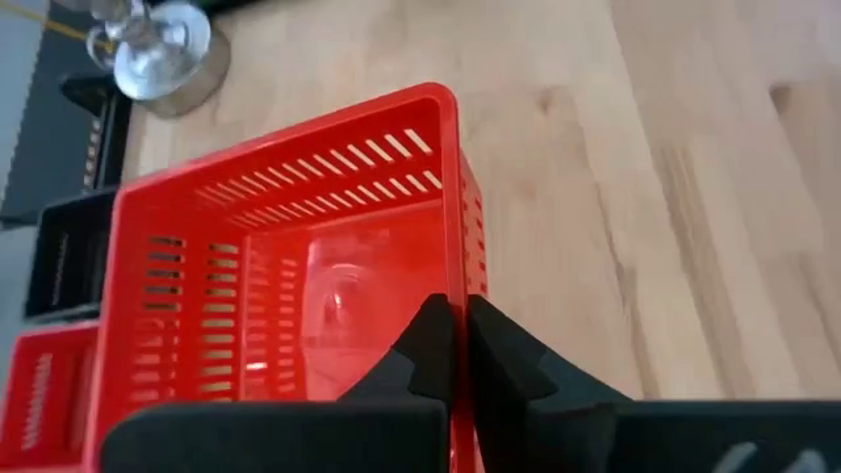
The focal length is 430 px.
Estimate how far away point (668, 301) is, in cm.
29.4
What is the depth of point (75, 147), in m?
0.48
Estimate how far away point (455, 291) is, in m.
0.10
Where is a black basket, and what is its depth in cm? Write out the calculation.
Pixel: (74, 224)
Edge pixels: (60, 320), (79, 197)
Span in pixels = √((79 - 60)² + (320 - 197)²) = 124 px
Physical span ≈ 11.2 cm
Depth = focal length · physical span / span in pixels = 430 · 11.2 / 124 = 38.8 cm
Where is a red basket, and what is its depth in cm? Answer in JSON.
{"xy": [291, 241], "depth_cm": 19.9}
